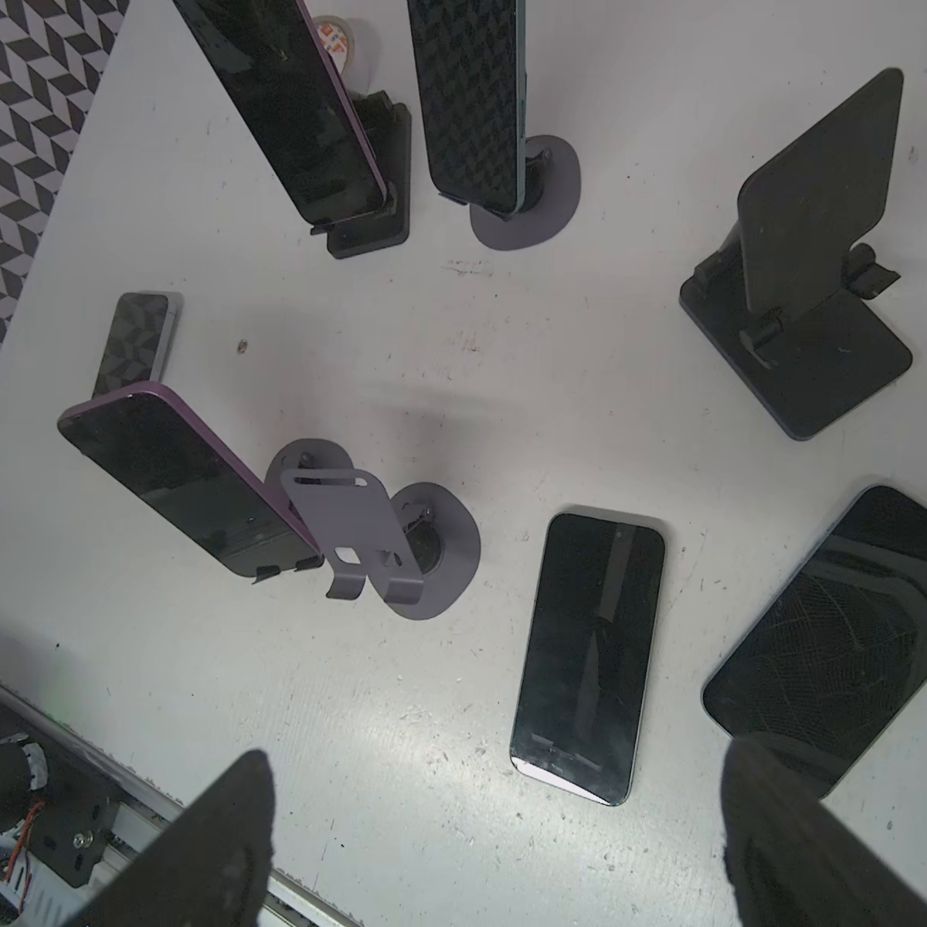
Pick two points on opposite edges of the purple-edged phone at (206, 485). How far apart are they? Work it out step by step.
Real size ~ 15.1 cm
Edges: (97, 398), (309, 566)
Size in pixels = sqrt((309 - 97)**2 + (566 - 398)**2) = 270 px
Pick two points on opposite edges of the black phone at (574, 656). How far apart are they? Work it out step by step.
Real size ~ 6.7 cm
Edges: (527, 648), (647, 669)
Size in pixels = sqrt((647 - 527)**2 + (669 - 648)**2) = 122 px
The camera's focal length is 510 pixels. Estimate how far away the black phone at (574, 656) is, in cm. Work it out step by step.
Depth = focal length * real size / size in pixels = 510 * 6.7 / 122 = 28.0 cm
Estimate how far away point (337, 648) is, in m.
0.356
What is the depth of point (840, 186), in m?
0.210
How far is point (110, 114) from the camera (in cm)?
55.8
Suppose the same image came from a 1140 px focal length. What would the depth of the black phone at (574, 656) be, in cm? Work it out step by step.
Depth = focal length * real size / size in pixels = 1140 * 6.7 / 122 = 62.6 cm
